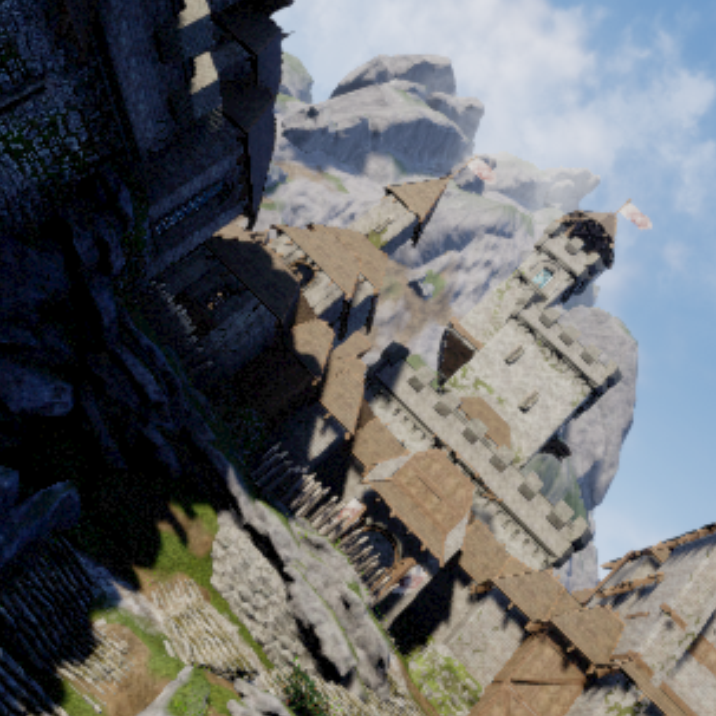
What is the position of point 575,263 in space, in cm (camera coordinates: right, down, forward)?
(2267, -1006, 7621)

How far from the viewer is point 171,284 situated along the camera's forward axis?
135ft

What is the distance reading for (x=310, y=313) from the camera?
45856 millimetres

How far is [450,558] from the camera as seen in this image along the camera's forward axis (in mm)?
45225

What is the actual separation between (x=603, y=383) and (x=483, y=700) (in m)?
36.6

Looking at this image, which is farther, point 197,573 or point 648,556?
point 648,556

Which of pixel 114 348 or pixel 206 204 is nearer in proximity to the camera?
pixel 114 348

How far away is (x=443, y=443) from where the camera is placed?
60.6 meters

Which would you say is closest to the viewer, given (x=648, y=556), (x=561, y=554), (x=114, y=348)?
(x=114, y=348)

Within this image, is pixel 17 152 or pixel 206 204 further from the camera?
pixel 206 204

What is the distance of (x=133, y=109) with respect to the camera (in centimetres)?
2482

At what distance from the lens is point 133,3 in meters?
21.3

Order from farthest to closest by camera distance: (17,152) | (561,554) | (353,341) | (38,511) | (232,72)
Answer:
(353,341)
(561,554)
(232,72)
(38,511)
(17,152)

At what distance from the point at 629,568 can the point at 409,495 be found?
1626 centimetres

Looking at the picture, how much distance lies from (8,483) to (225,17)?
69.8 ft

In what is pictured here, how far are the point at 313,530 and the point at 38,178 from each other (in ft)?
65.2

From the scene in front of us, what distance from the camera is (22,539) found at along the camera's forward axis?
24.9 meters

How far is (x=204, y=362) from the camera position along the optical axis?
3983cm

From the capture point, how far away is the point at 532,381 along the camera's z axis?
68.9 meters

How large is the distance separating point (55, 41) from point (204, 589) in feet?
71.2

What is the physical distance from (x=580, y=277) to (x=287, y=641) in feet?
176

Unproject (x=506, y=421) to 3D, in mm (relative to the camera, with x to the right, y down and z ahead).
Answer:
(13398, 5300, 67306)

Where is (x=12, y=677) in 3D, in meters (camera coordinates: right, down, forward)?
(-8.72, 7.98, 21.18)
